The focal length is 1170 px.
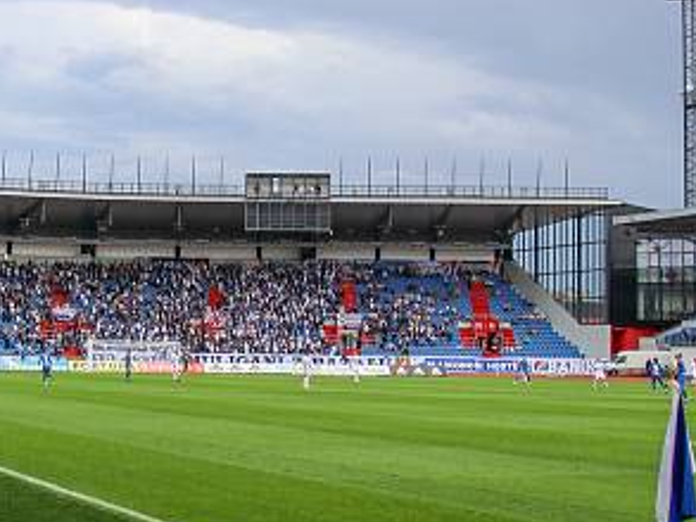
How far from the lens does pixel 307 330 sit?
7976 centimetres

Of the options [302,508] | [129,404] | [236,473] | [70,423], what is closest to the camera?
[302,508]

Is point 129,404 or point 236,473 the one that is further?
point 129,404

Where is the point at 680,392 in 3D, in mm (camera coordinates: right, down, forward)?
(1919, 779, 7271)

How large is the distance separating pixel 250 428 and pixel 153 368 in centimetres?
4018

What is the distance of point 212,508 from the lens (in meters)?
14.5

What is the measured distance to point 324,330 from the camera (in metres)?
80.3

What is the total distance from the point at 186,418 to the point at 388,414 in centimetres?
608

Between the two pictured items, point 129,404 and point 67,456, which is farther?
point 129,404

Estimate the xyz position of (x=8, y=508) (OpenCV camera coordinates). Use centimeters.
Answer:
(-416, 305, 1392)

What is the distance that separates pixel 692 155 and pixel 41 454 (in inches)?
2607

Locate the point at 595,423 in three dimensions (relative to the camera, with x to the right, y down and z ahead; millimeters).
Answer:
(6040, 4083, 30565)

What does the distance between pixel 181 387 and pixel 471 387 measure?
13.3 metres

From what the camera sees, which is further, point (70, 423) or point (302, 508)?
point (70, 423)

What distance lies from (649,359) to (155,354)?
30.8 m

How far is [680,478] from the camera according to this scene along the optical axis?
783 cm

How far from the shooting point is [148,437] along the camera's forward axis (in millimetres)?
23685

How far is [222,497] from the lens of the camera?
1555 cm

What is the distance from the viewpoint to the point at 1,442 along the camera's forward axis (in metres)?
21.9

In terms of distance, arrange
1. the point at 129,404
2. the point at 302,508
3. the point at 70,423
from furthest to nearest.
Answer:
the point at 129,404, the point at 70,423, the point at 302,508

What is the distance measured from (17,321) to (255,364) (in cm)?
1654

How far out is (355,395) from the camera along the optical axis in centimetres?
4390

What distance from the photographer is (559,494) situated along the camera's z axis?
16560mm
